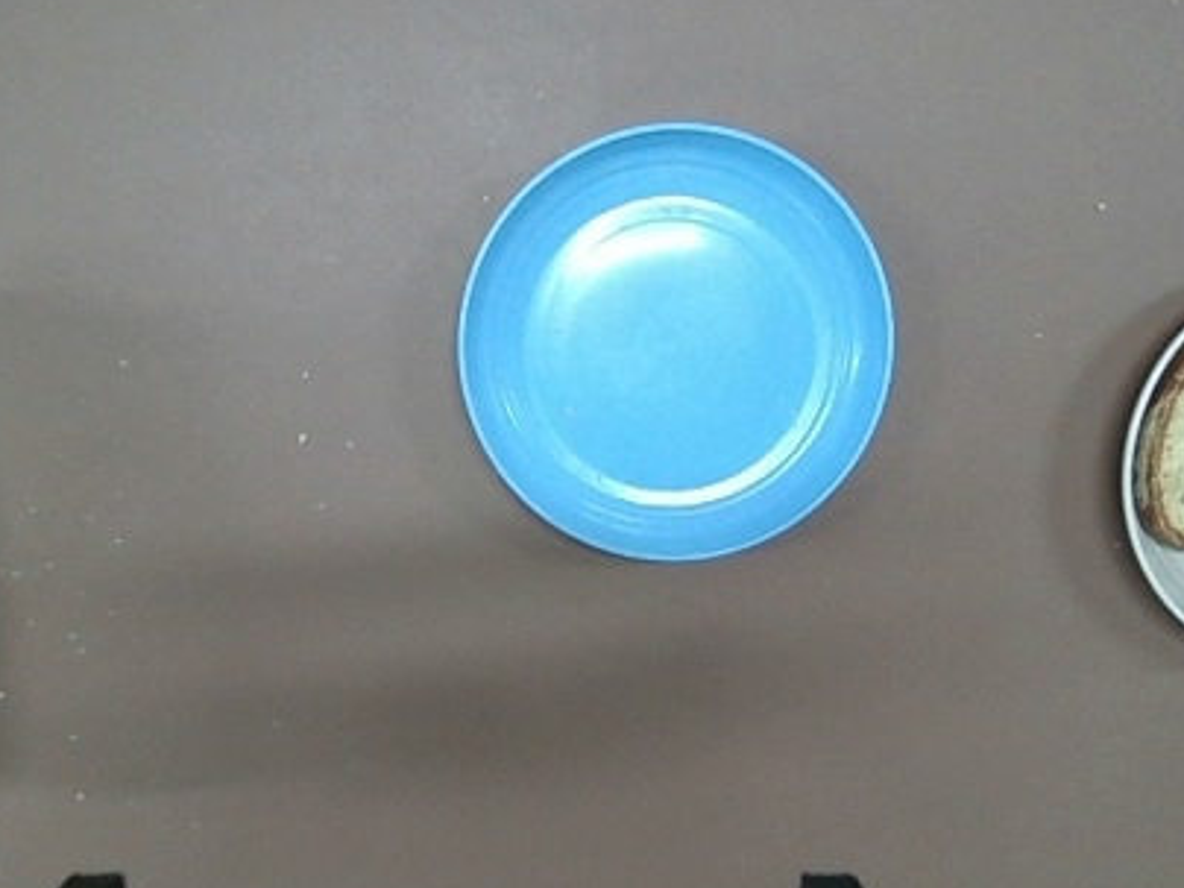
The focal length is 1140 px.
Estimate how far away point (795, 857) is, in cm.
58.1
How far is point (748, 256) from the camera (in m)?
0.53
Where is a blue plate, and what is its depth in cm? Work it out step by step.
Location: (678, 323)
Edge pixels: (676, 124), (676, 558)
Size in the image = 558 - 124 = 434 px
Actual size ≈ 20.0 cm
Depth = focal length * actual size / size in the image = 1140 * 20.0 / 434 = 52.5 cm
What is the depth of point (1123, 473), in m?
0.54
